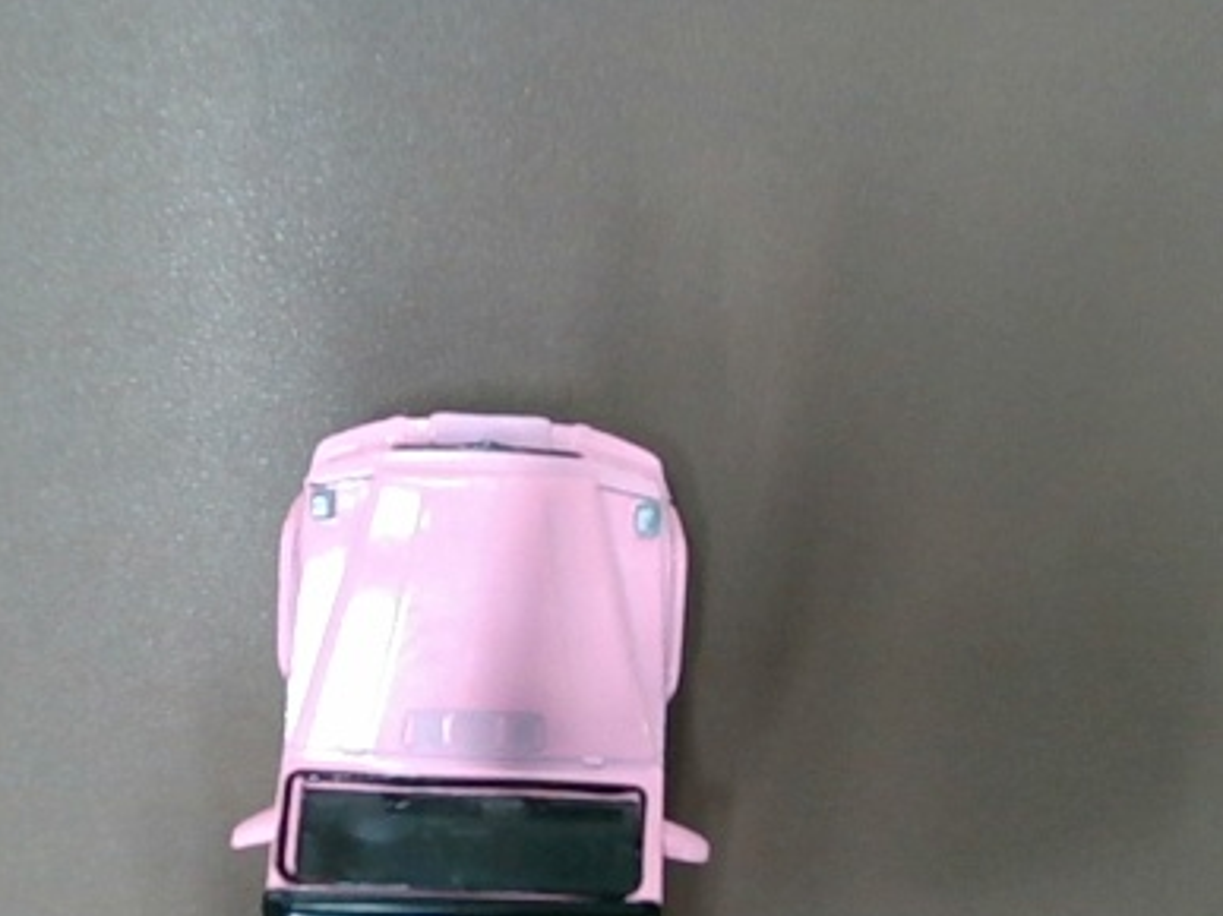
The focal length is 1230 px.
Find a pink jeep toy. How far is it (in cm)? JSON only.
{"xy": [478, 563], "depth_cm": 13.9}
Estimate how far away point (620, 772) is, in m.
0.136
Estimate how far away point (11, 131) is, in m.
0.169
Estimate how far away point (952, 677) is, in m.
0.181
